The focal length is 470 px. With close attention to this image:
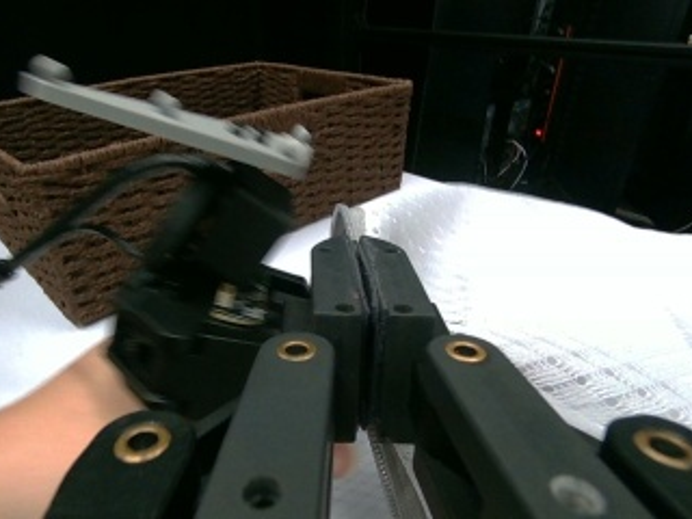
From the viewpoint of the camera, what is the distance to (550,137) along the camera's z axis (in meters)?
1.759

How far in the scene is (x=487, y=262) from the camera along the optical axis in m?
0.406

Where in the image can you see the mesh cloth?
(610,293)

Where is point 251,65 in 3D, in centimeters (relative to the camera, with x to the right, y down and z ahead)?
(-13.0, -26.7, 63.9)

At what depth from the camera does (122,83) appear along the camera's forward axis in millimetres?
525

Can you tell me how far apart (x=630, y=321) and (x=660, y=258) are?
0.366 feet

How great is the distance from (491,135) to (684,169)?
23.48 inches

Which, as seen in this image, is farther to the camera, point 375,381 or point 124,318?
point 124,318

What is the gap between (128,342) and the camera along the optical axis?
0.138m

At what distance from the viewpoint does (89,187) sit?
30.1 cm

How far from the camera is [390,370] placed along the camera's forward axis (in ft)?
0.278

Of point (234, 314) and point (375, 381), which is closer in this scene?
point (375, 381)

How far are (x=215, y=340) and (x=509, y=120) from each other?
190.5 cm

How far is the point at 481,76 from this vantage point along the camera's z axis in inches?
61.70

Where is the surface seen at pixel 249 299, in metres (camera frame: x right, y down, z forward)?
(-0.032, 0.013, 0.154)

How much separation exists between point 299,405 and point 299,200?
1.293ft

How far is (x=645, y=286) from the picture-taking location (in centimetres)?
37.4
